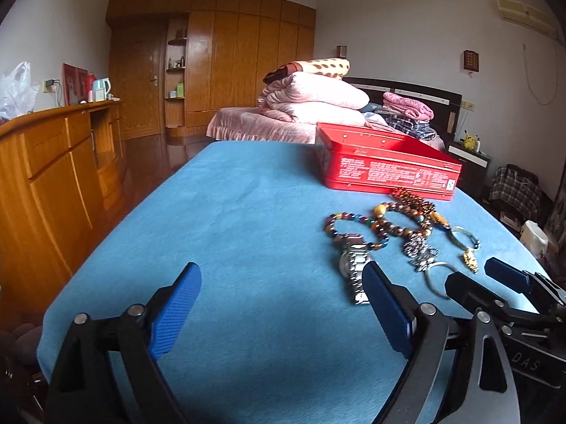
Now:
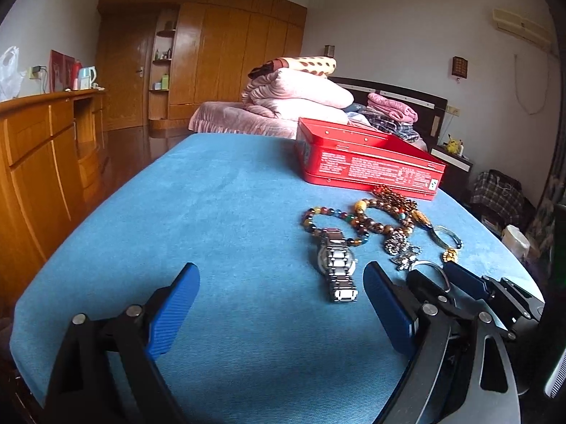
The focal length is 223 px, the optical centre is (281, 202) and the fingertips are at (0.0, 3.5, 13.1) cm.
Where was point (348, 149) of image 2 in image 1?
[366, 153]
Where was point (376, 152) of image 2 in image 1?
[394, 155]
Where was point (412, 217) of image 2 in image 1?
[430, 219]
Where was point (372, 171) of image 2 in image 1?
[390, 175]
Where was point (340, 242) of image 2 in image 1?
[361, 247]
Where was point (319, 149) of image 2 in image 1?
[338, 155]
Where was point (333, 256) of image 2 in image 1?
[355, 260]
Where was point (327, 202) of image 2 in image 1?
[348, 207]
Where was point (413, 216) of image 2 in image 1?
[431, 218]
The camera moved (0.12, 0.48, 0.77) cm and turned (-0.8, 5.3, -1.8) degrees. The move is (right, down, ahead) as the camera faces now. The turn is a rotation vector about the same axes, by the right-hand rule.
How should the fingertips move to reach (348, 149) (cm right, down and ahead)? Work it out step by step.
Same point in image 1: (366, 153)
Lens distortion: small
With the camera's turn undone = (366, 153) rotated by (0.8, -5.3, 1.8) degrees = (345, 154)
Parallax in y = 154 - 149 = 5 px, too small to triangulate
Depth ≈ 29.1 cm
Right of the camera ≈ 9.3 cm
Down from the camera ≈ -7.4 cm
From the fingertips = (right, down, depth) - fingertips = (9.3, -7.4, 29.1) - (0.0, 3.5, 13.1) = (9.3, -10.9, 16.0) cm
Would the fingertips close on that exact spot? no
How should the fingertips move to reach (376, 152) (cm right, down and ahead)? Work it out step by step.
Same point in image 1: (394, 155)
Lens distortion: too large to triangulate
Depth ≈ 29.2 cm
Right of the camera ≈ 13.6 cm
Down from the camera ≈ -7.2 cm
From the fingertips = (right, down, depth) - fingertips = (13.6, -7.2, 29.2) - (0.0, 3.5, 13.1) = (13.6, -10.7, 16.1) cm
Would the fingertips close on that exact spot? no
